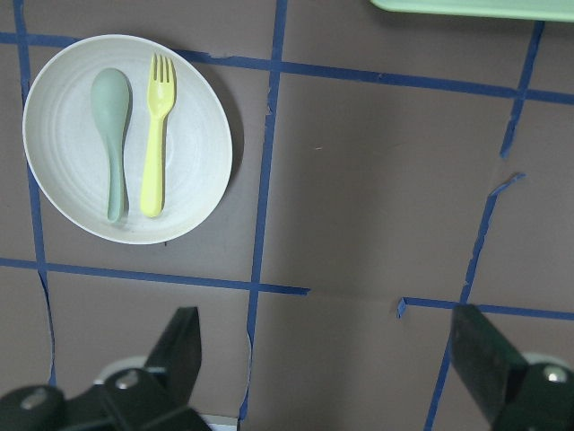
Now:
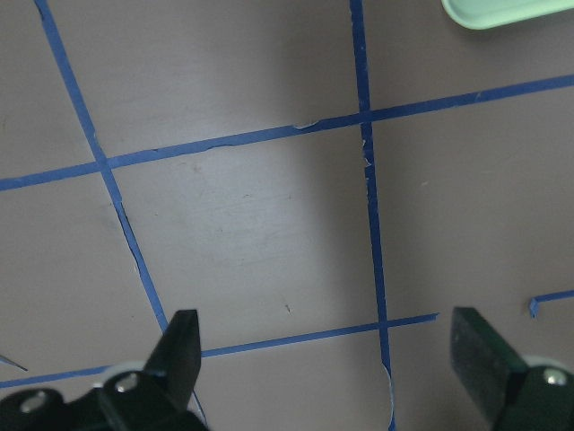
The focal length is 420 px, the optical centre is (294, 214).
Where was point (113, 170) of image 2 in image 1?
[29, 46]
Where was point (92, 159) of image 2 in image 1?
[13, 30]
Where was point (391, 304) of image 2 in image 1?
[267, 267]
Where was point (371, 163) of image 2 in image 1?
[273, 113]
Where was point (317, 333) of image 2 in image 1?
[188, 278]
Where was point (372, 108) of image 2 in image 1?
[283, 58]
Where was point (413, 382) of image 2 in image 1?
[273, 360]
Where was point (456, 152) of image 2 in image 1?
[353, 125]
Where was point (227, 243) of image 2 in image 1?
[120, 154]
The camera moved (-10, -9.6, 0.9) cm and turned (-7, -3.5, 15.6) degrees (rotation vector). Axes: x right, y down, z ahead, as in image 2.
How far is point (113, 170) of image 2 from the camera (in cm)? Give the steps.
Same point in image 1: (29, 46)
Lens distortion: small
Without the rotation = (29, 46) rotated by (7, 3.5, -15.6) degrees = (10, 69)
Parallax in x = 10 - 113 = -103 px
Pixels from centre = 10 - 294 = -284 px
Depth = (focal length × move right - pixels from centre × move ahead) / parallax = (420 × (-10) - (-284) × 0.9) / (-103) = (-4200 - (-255.6)) / (-103) = -3944.4 / (-103) = 38.3 cm
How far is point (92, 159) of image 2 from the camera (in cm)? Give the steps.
Same point in image 1: (13, 30)
Lens distortion: small
Without the rotation = (13, 30) rotated by (7, 3.5, -15.6) degrees = (-10, 57)
Parallax in x = -10 - 92 = -102 px
Pixels from centre = -10 - 294 = -304 px
Depth = (focal length × move right - pixels from centre × move ahead) / parallax = (420 × (-10) - (-304) × 0.9) / (-102) = (-4200 - (-273.6)) / (-102) = -3926.4 / (-102) = 38.5 cm
